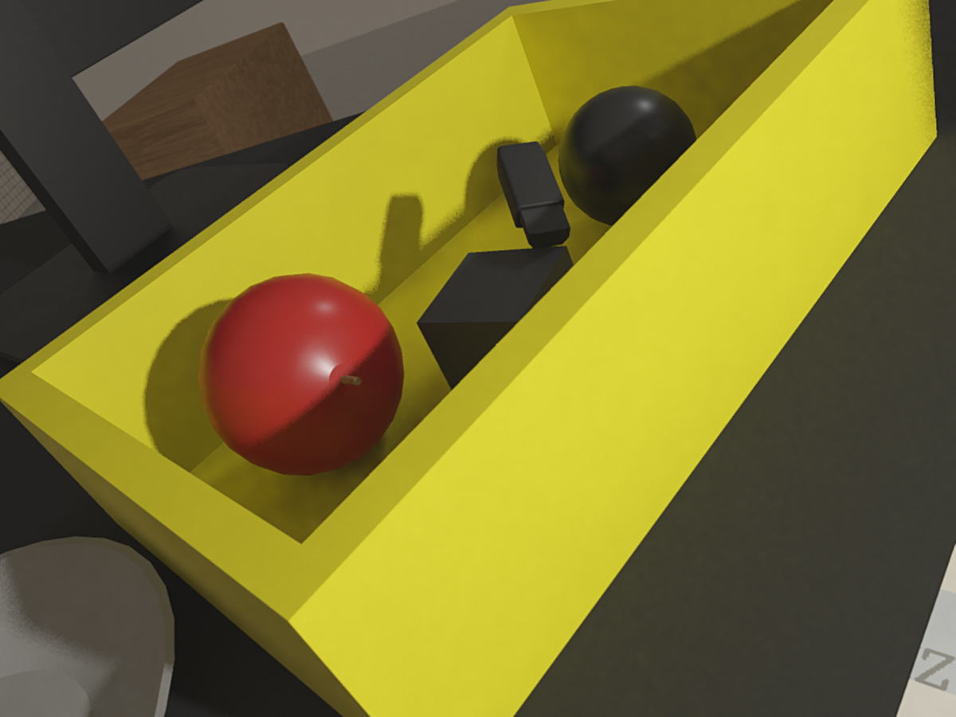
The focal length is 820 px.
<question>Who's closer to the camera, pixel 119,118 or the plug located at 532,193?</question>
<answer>plug located at 532,193</answer>
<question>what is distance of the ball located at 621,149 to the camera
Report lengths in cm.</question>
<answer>31.3</answer>
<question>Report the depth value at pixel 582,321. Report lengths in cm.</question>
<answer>19.2</answer>
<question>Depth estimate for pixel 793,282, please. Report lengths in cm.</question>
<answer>26.2</answer>
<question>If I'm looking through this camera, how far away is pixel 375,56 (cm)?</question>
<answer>454.9</answer>
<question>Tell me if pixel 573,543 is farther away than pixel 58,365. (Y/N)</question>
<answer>N.</answer>
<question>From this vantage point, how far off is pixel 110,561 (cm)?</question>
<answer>27.4</answer>
